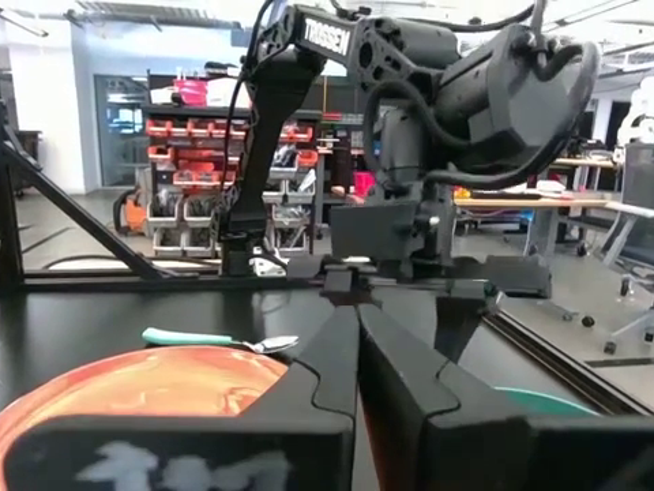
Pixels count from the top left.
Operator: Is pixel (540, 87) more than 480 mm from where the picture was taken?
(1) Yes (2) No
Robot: (2)
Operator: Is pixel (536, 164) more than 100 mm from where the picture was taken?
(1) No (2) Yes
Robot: (2)
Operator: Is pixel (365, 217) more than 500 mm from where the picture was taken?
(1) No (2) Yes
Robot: (1)
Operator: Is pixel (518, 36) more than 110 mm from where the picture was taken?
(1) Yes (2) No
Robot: (1)
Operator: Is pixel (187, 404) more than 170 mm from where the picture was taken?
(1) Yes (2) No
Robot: (1)
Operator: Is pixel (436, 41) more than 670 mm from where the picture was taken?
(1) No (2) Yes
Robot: (1)
